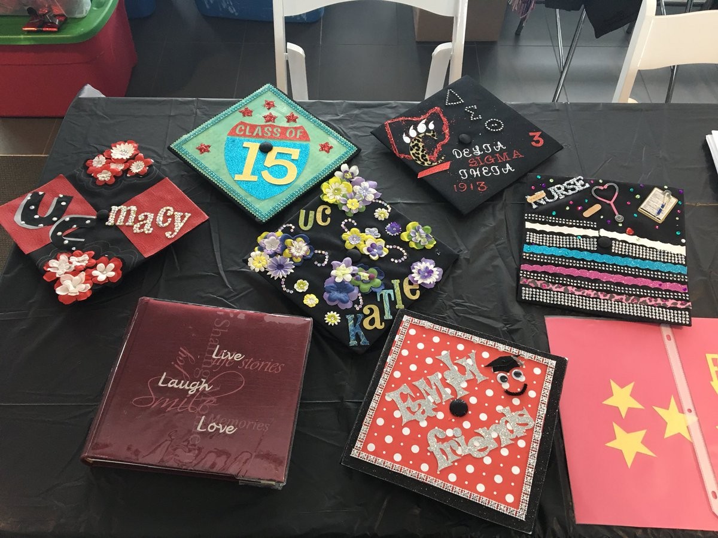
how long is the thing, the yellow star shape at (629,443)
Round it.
7cm
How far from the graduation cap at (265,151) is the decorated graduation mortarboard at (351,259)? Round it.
27cm
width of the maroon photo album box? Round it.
25cm
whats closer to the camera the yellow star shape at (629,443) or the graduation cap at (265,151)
the yellow star shape
